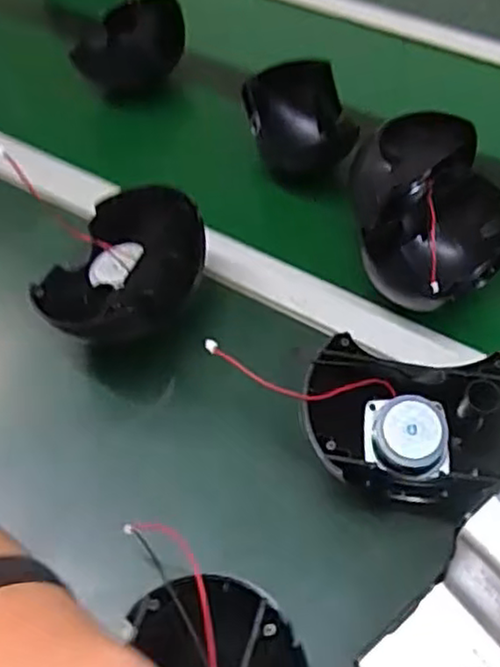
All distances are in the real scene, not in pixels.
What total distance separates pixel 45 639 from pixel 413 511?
24.0 centimetres

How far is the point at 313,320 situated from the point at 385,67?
18.18 inches

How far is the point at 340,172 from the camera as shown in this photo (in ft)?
2.003

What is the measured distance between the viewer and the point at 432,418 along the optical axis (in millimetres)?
416

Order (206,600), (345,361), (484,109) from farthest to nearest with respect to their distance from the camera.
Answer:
(484,109)
(345,361)
(206,600)

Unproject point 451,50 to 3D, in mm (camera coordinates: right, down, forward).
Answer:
(245, -345, 783)

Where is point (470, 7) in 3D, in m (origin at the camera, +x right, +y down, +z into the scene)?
(0.319, -0.473, 0.921)

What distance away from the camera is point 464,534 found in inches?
11.21

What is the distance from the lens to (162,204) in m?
0.513

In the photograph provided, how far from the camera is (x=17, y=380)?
0.515 meters

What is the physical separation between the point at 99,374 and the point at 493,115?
0.589m

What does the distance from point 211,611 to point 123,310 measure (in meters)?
0.190

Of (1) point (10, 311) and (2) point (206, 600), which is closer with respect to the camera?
(2) point (206, 600)

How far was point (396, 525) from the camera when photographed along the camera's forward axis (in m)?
0.435

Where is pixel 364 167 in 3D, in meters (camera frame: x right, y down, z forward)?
(0.091, -0.132, 0.525)

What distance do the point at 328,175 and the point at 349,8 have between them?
1.106 ft

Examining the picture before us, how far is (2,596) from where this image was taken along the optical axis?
0.291 metres

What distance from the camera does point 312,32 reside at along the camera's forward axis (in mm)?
865

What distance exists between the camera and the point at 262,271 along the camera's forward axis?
22.65 inches

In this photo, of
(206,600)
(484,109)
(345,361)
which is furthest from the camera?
(484,109)

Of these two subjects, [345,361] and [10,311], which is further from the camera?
[10,311]

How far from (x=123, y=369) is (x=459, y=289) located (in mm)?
248

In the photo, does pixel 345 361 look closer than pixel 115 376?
Yes
